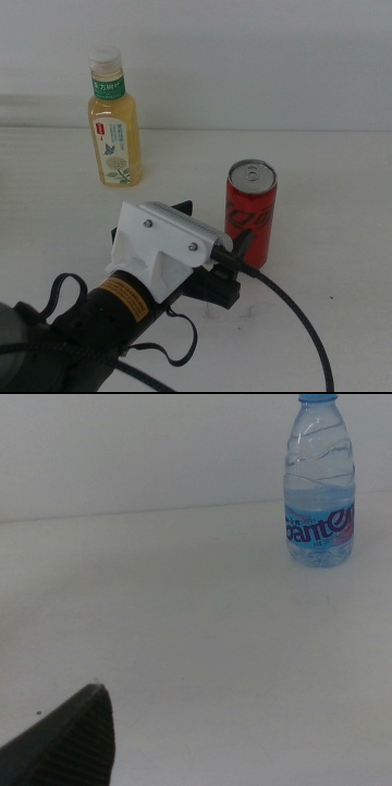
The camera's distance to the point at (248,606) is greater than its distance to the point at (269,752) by 13 centimetres.
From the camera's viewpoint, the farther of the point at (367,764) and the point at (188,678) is the point at (188,678).
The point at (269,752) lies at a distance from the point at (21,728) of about 17 centimetres.
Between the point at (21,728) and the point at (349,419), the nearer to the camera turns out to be the point at (21,728).
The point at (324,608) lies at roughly 41 centimetres from the camera.
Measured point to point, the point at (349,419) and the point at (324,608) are 27 centimetres apart.
